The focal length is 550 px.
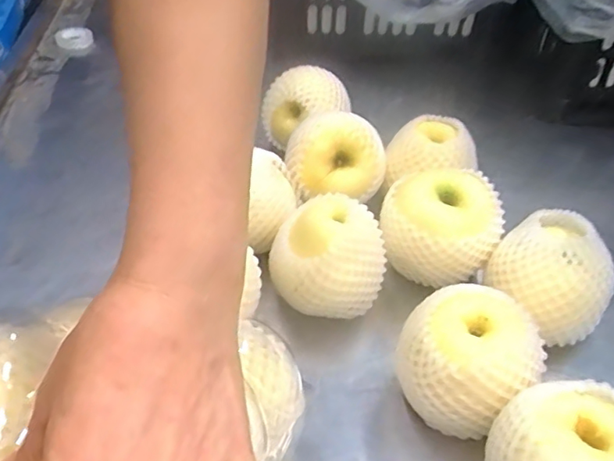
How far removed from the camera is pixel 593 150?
0.67m

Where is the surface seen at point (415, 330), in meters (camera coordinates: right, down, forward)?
(0.075, 0.069, 0.380)

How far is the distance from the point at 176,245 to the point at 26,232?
0.41m

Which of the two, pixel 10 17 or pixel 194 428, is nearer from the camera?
pixel 194 428

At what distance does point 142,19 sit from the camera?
224 mm

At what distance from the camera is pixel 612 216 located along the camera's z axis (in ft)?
1.93

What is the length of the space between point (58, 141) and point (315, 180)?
1.078 feet

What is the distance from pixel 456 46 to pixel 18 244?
0.64 meters

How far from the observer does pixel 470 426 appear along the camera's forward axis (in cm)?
36.5

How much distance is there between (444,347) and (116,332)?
235mm

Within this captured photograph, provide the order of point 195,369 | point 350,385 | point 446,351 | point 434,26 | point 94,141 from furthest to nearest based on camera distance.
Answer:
1. point 434,26
2. point 94,141
3. point 350,385
4. point 446,351
5. point 195,369

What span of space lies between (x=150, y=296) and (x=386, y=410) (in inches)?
10.62

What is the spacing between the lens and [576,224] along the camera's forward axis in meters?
0.42

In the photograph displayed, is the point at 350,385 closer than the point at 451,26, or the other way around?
the point at 350,385

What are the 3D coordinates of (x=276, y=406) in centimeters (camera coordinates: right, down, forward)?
(-1.8, 10.2, 32.1)

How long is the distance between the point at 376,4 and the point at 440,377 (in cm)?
56.7

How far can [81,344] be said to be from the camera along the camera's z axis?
0.630 feet

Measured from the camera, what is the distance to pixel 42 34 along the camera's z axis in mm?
872

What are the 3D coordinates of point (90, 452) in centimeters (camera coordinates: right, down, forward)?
(-6.9, 7.0, 17.5)

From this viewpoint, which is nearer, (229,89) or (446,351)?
(229,89)

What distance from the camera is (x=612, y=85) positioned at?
68.7 cm

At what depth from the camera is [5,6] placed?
87.3 cm

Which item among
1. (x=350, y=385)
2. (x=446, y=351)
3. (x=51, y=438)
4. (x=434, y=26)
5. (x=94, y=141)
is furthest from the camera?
(x=434, y=26)
